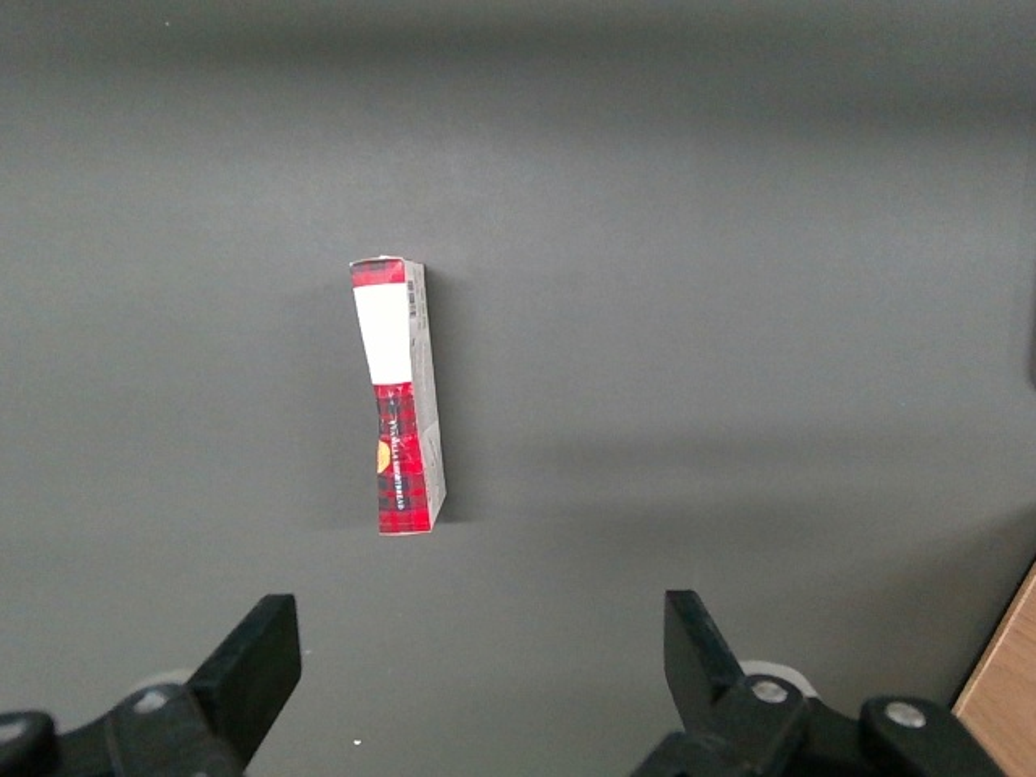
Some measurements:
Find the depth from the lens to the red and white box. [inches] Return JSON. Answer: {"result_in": 17.1}
